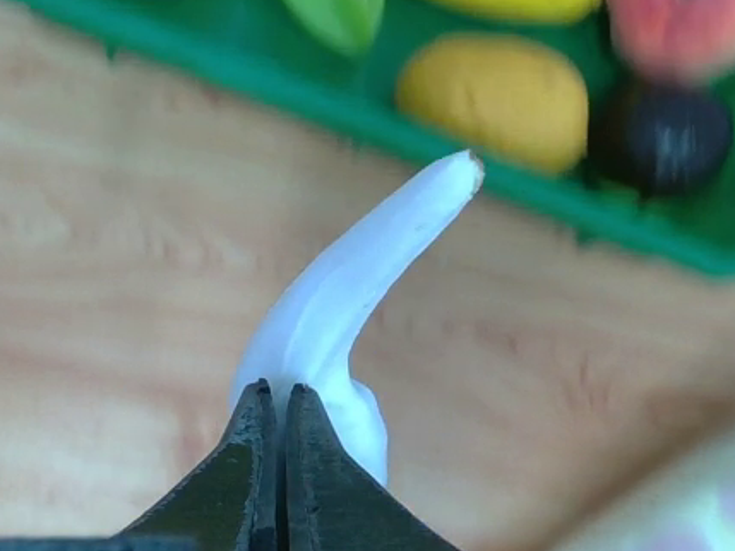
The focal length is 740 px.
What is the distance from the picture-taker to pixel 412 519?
8.5 cm

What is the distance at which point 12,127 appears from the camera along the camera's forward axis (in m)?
0.343

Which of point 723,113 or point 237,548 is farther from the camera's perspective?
point 723,113

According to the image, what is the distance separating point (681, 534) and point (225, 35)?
0.317 meters

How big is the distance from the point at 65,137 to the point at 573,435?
0.295m

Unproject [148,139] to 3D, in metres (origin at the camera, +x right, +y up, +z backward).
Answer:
(-0.108, 0.067, -0.357)

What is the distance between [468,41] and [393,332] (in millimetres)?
141

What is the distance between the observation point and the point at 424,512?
369mm

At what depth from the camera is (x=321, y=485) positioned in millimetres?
93

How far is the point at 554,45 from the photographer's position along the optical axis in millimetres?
399

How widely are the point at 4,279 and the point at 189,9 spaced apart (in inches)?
6.30

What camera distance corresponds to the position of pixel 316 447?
0.354ft

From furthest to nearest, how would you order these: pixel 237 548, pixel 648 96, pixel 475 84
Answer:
pixel 648 96 → pixel 475 84 → pixel 237 548

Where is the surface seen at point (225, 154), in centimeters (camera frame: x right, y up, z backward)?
(-7.1, 6.0, -36.4)

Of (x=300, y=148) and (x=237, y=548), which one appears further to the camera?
(x=300, y=148)

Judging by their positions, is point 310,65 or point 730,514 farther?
point 310,65

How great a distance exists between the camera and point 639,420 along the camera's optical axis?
399mm

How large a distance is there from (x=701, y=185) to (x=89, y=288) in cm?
29.2

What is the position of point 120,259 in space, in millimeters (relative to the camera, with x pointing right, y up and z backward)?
(-119, 8, -348)

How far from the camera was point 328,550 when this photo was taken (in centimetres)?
7.2

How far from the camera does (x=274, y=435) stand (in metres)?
0.116

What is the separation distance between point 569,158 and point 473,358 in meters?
0.108

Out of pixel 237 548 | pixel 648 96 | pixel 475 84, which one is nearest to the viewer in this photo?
pixel 237 548
